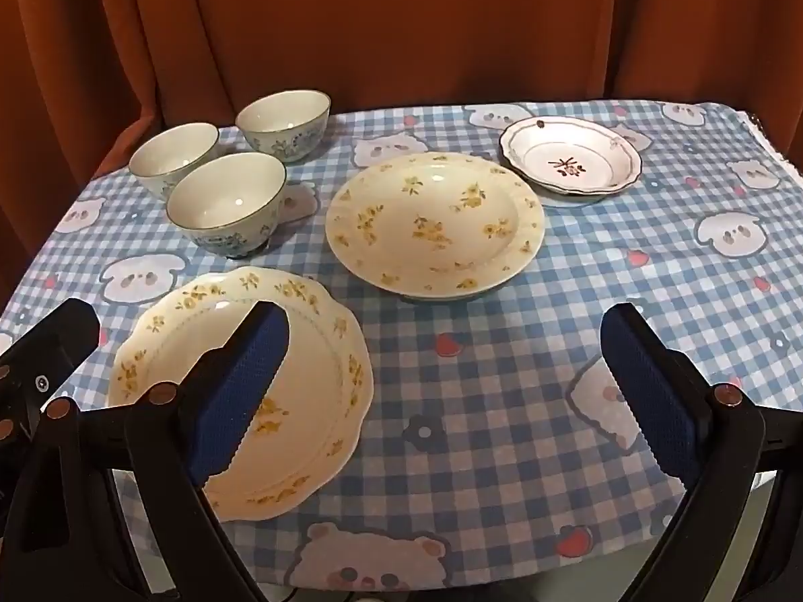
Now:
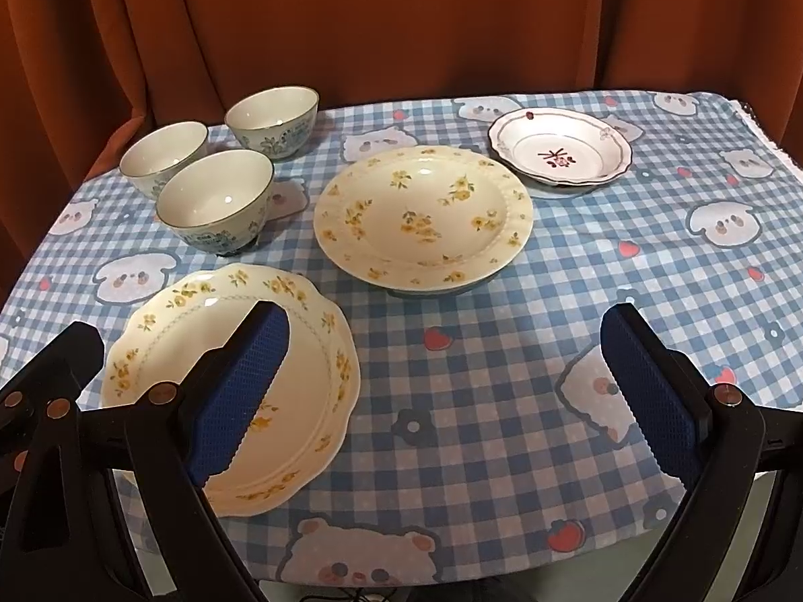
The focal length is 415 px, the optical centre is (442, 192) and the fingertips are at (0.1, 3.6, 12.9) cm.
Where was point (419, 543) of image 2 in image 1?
[429, 548]
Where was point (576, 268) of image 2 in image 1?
[586, 276]
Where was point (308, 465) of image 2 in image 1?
[320, 469]
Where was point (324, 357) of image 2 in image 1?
[335, 361]
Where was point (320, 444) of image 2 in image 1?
[332, 449]
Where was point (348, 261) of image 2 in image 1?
[360, 266]
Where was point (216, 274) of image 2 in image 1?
[227, 277]
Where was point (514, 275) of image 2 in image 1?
[525, 282]
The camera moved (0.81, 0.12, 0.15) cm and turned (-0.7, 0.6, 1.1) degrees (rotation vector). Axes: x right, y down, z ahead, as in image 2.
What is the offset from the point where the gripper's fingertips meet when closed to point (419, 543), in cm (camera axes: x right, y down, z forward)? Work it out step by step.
Match in image 1: (429, 548)
Lens distortion: too large to triangulate
Depth ≈ 18.4 cm
Right of the camera ≈ -1.4 cm
Down from the camera ≈ 21.3 cm
From the fingertips = (right, down, depth) - fingertips = (-1.4, 21.3, 18.4) - (0.1, 3.6, 12.9) = (-1.5, 17.7, 5.5) cm
Between the fingers? no
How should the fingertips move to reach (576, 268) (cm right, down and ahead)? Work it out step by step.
Match in image 1: (586, 276)
Lens distortion: small
Without the rotation = (586, 276) rotated by (0.7, -0.6, -1.1) degrees = (582, 268)
Shift in x = 582 - 576 = 6 px, too small to triangulate
Depth ≈ 36.6 cm
Right of the camera ≈ 12.4 cm
Down from the camera ≈ 7.0 cm
From the fingertips = (right, down, depth) - fingertips = (12.4, 7.0, 36.6) - (0.1, 3.6, 12.9) = (12.3, 3.4, 23.7) cm
Between the fingers? no
